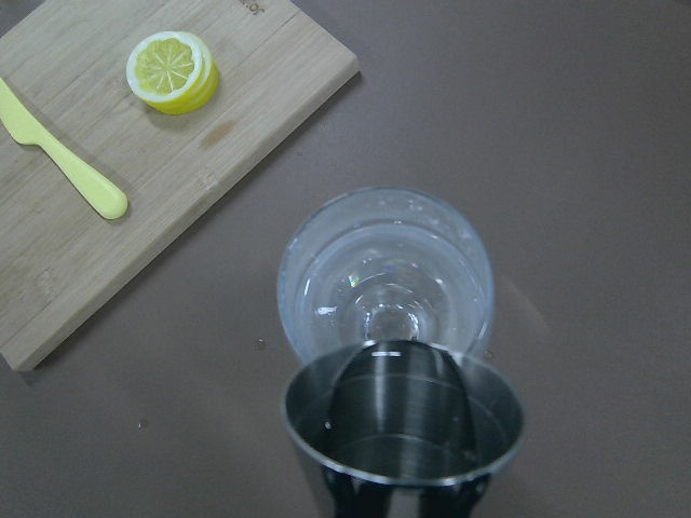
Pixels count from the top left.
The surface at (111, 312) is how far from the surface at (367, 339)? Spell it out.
twenty-four centimetres

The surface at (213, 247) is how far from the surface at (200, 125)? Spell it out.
nine centimetres

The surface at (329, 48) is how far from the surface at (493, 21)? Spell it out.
thirteen centimetres

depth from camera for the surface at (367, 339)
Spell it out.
twenty-one centimetres

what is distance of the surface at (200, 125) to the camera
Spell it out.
thirty-seven centimetres

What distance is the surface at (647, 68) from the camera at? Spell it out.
thirty-six centimetres

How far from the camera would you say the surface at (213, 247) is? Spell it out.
thirty-seven centimetres

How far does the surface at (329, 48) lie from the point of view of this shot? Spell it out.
thirty-eight centimetres

